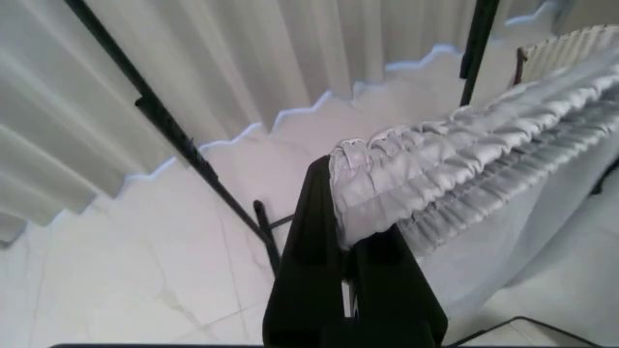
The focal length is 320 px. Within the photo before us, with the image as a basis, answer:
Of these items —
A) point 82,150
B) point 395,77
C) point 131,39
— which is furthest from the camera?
point 395,77

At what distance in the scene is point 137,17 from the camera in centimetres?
100.9

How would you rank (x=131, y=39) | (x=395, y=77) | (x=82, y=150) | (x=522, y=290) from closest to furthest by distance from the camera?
(x=522, y=290), (x=131, y=39), (x=82, y=150), (x=395, y=77)

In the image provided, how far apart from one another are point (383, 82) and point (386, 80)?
33mm

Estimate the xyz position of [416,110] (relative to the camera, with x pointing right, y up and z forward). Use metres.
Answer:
(0.474, 0.283, 1.367)

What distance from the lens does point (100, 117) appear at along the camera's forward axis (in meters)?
1.203

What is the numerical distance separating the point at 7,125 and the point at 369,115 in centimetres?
137.2

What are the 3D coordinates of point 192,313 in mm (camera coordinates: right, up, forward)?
(-398, -479, 1074)

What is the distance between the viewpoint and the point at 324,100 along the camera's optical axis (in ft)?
4.935

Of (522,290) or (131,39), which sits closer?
(522,290)

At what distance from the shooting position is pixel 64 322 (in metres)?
1.151

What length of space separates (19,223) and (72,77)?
82.6 cm

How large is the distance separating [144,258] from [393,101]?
1.248 meters

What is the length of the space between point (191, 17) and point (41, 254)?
120.5cm

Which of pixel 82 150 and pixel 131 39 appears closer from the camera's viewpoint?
pixel 131 39

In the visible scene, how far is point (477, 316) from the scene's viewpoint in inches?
35.44

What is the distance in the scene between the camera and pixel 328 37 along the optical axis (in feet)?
4.123

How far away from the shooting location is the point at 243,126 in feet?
4.830

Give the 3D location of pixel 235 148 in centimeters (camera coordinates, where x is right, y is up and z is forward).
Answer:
(-33.9, 12.6, 146.4)

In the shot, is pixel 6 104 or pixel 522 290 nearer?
pixel 522 290

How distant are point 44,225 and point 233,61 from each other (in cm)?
117.4

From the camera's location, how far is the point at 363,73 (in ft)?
4.772

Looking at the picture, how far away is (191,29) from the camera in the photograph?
1.091 m
